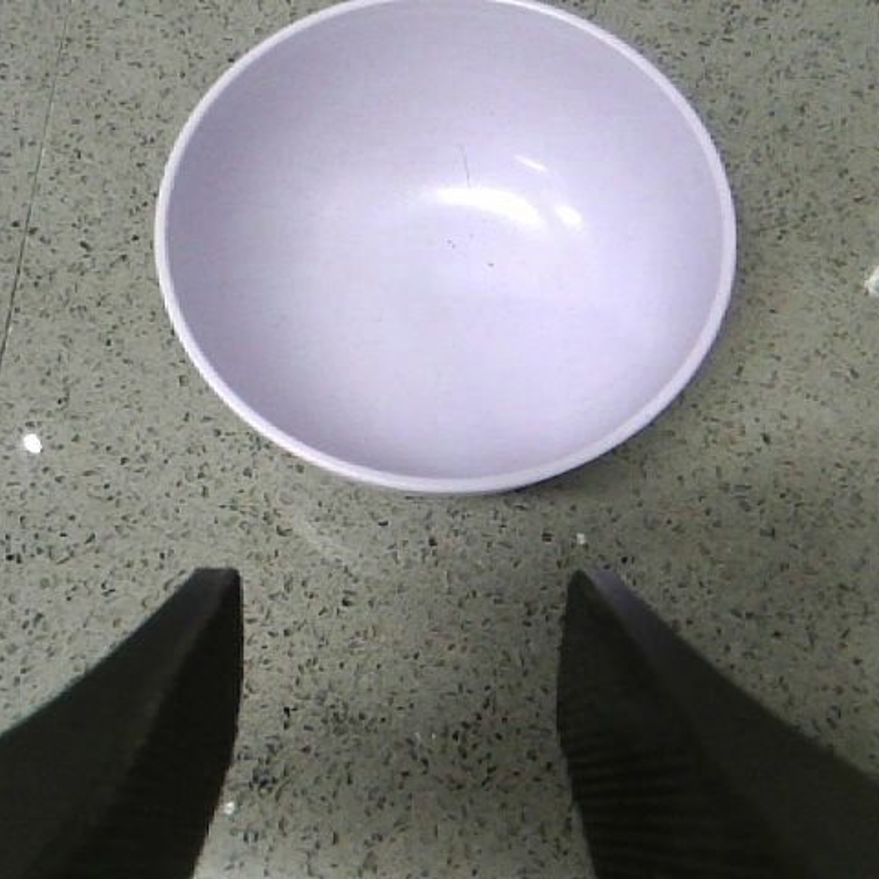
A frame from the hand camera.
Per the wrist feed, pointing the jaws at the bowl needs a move up.
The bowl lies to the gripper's right.
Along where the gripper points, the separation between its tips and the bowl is 162 mm.
